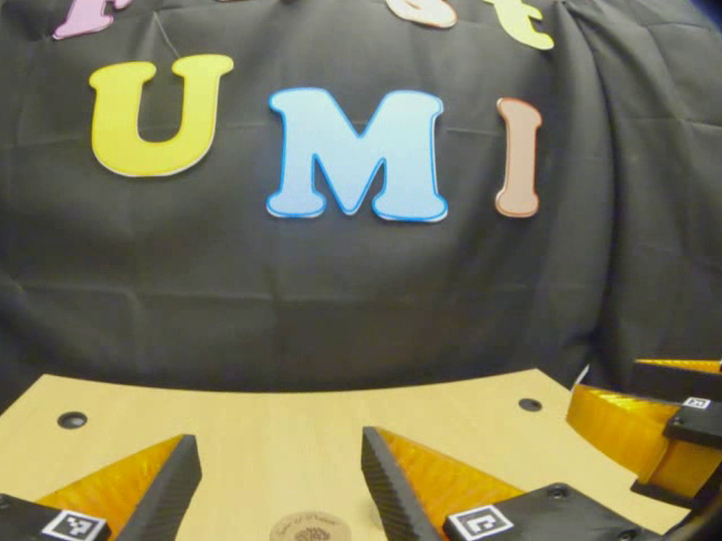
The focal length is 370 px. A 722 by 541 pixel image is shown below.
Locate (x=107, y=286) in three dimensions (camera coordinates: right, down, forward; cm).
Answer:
(-55.7, 4.0, 65.1)

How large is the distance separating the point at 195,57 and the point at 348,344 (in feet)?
2.761

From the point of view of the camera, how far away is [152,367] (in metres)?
0.700

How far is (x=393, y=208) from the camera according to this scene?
78.0 cm

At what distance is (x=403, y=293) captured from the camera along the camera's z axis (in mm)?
829

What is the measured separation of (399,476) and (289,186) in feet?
2.279

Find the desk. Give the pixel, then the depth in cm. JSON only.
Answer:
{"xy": [257, 433], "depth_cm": 54.1}

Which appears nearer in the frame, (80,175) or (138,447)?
(138,447)

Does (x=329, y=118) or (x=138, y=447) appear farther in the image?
(x=329, y=118)

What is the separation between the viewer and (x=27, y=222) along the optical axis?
56.6 cm

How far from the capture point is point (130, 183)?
63.5 centimetres

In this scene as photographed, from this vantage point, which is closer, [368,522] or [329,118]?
[368,522]

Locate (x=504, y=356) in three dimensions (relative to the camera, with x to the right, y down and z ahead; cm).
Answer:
(41.0, 26.1, 92.1)

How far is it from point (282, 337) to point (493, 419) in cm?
50.7

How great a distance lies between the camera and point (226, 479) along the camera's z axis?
41.3cm

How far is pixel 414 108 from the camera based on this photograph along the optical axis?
30.37 inches

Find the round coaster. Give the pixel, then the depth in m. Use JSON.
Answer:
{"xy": [311, 537], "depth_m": 0.335}

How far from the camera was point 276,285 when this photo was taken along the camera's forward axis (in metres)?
0.752

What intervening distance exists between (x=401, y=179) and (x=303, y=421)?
23.74 inches
